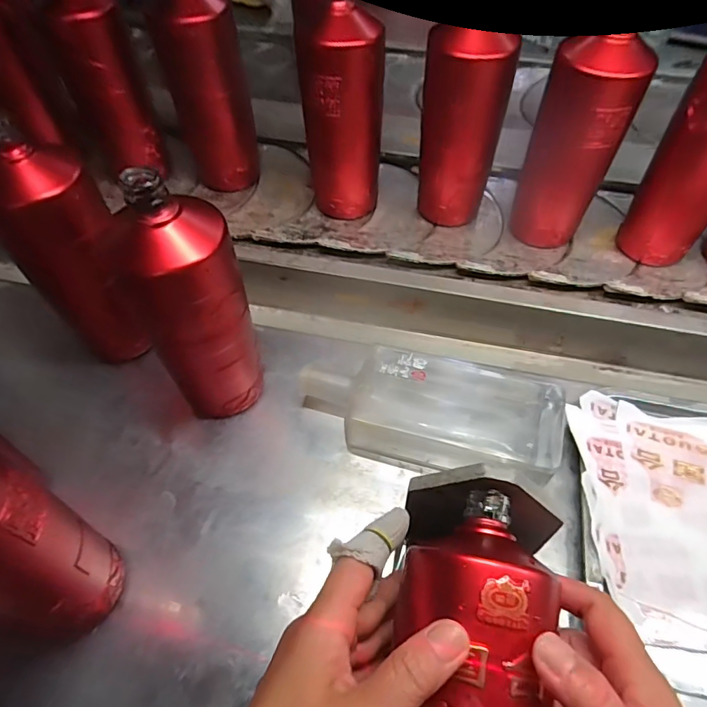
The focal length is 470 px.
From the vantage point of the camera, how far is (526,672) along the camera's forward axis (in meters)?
0.196

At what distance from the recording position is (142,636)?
1.058ft

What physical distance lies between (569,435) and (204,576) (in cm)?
31.8

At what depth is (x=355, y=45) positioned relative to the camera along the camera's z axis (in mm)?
465

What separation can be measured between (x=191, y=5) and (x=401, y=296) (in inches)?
13.82

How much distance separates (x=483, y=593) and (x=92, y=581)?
0.250 metres

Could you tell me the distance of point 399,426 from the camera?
38.5 cm

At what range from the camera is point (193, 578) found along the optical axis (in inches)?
13.80

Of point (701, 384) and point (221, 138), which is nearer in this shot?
point (701, 384)

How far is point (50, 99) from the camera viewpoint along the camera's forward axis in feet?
2.076

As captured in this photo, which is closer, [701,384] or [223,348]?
[223,348]

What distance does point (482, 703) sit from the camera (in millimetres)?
190

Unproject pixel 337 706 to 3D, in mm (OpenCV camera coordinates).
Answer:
(-6, 145, 182)

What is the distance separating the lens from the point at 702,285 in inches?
19.52

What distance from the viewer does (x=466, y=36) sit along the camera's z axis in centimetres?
44.7

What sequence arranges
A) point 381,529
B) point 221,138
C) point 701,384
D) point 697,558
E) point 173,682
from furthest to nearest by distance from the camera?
1. point 221,138
2. point 701,384
3. point 697,558
4. point 173,682
5. point 381,529

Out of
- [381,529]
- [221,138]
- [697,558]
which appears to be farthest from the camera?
[221,138]

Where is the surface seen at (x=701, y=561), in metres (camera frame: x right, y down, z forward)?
(0.270, 0.162, 0.344)

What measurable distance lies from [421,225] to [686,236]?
0.282 meters

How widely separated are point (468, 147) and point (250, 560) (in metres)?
0.445

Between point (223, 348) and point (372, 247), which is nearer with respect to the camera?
point (223, 348)

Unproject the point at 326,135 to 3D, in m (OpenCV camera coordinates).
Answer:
(-0.027, -0.227, 0.519)

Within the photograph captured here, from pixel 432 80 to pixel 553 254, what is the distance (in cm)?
22.1
